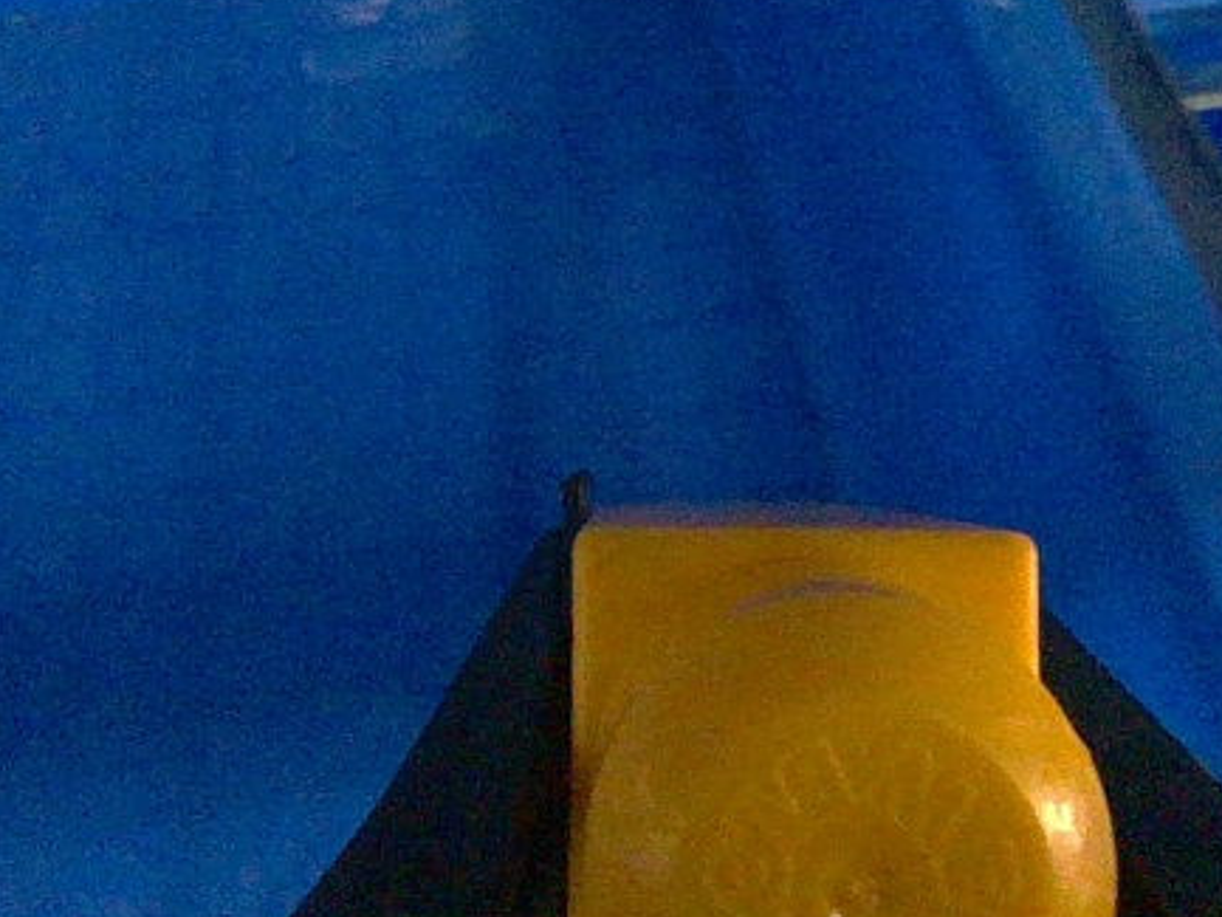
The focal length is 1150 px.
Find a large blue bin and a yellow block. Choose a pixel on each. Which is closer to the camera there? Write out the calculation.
Large blue bin: pixel (515, 55), depth ≈ 42.3 cm
Yellow block: pixel (833, 774), depth ≈ 6.0 cm
Depths: 6.0 < 42.3
Closer: yellow block
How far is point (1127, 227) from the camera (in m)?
0.176
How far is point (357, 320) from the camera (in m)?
0.367
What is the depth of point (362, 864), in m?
0.064
